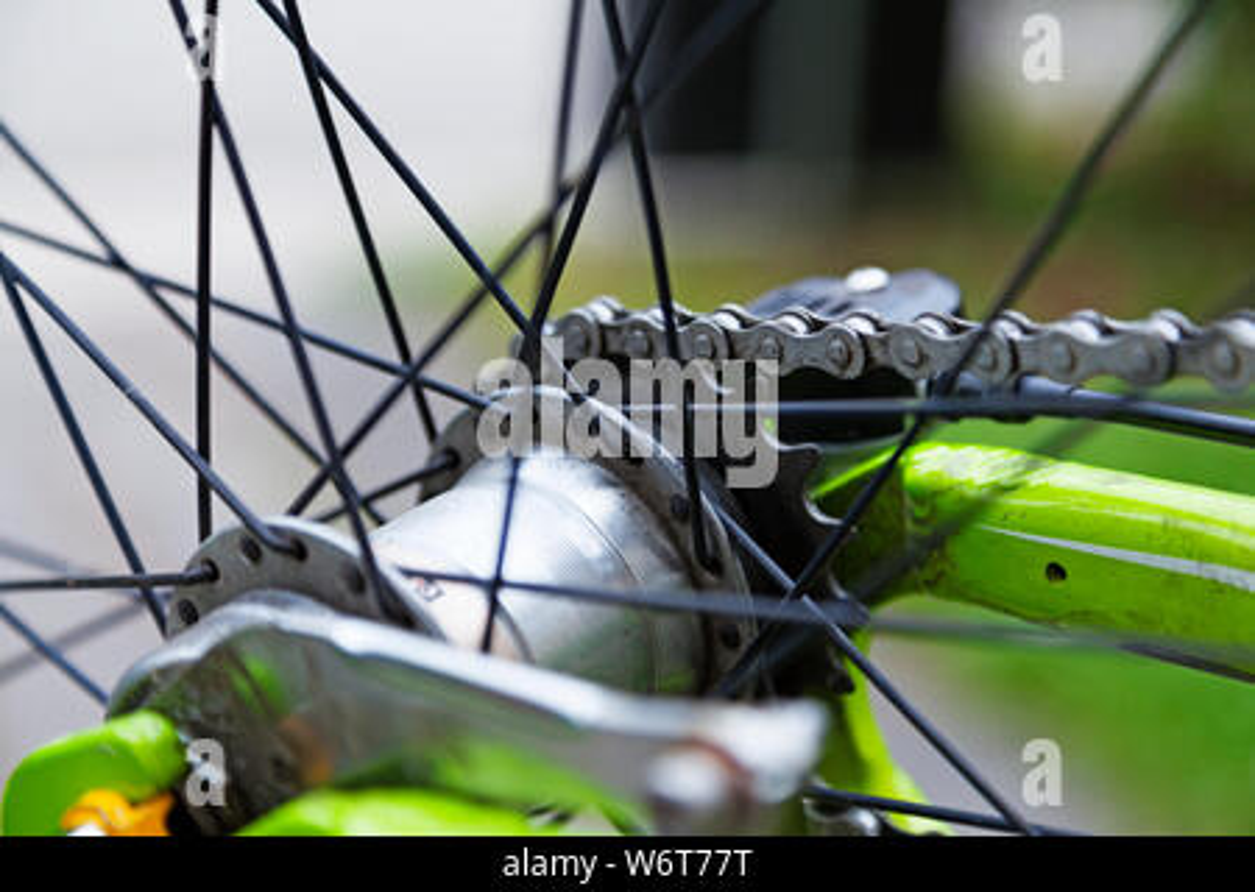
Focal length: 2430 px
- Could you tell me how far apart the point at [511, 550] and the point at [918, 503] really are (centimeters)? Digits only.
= 10.2
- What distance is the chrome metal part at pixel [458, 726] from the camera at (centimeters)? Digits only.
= 36.6
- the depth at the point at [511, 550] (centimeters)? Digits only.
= 44.8
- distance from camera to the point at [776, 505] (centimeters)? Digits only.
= 48.3
